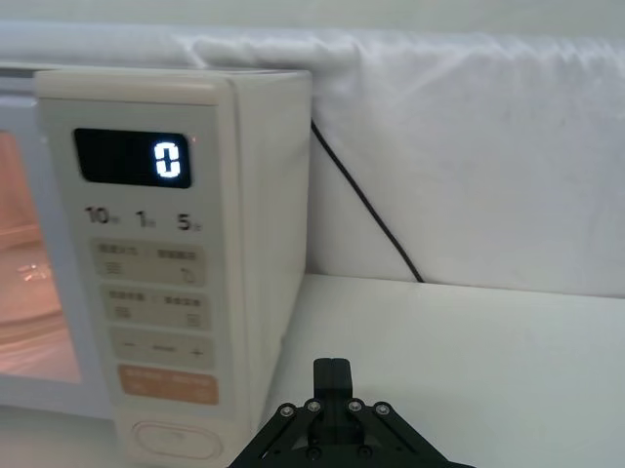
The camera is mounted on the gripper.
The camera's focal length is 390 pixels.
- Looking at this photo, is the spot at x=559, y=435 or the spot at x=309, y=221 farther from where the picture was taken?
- The spot at x=309, y=221
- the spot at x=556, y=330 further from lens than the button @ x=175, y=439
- Yes
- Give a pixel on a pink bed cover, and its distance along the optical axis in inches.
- Pink bed cover not visible
